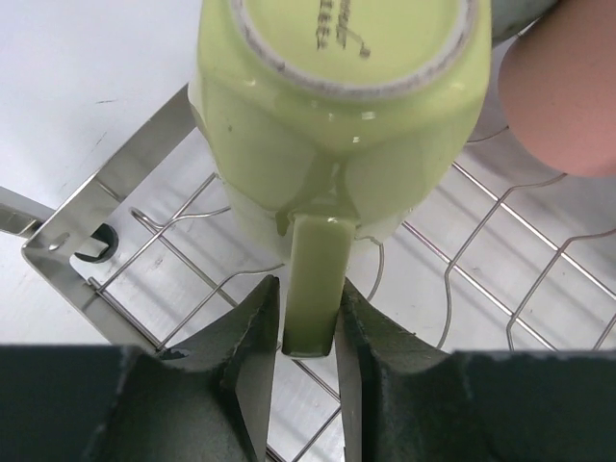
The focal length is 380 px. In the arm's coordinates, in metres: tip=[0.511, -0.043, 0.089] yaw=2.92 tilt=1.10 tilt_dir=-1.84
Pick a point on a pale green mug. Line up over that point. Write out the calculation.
Pale green mug: pixel (337, 108)
Going straight down, the gripper lands at: (308, 280)
Error right in the picture: about -0.002 m
Error up in the picture: about 0.025 m
Picture right, in the arm's axes = (cos(yaw), sin(yaw)) = (cos(2.92), sin(2.92)) = (-0.976, 0.220)
Picture up, in the arm's axes = (-sin(yaw), cos(yaw)) = (-0.220, -0.976)
Move = error right * picture right + error up * picture up = -0.002 * (-0.976, 0.220) + 0.025 * (-0.220, -0.976) = (-0.004, -0.025) m
New position = tip + move = (0.511, -0.043) + (-0.004, -0.025) = (0.507, -0.068) m
Distance to move = sqrt((-0.004)^2 + (-0.025)^2) = 0.025 m
Lined up before moving (within 0.02 m)? 0.025 >= 0.02, so no
